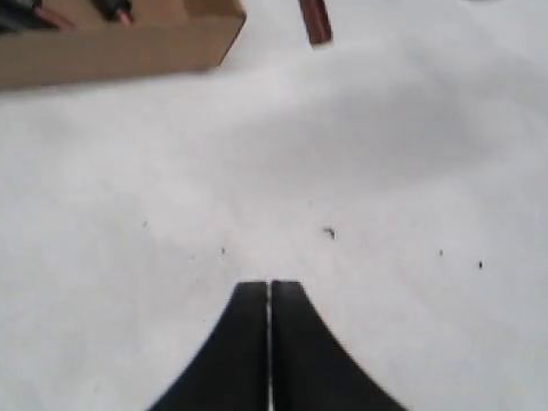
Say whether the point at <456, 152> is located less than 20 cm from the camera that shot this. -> Nope.
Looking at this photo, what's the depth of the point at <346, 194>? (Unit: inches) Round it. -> Maybe 15 in.
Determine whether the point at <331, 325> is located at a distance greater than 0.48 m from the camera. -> Nope.
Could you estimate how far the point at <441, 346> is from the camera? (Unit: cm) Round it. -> I'd estimate 35 cm.
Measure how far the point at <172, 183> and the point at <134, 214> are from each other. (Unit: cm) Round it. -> Somewhere around 3 cm.
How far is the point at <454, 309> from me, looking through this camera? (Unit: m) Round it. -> It's 0.37 m away.
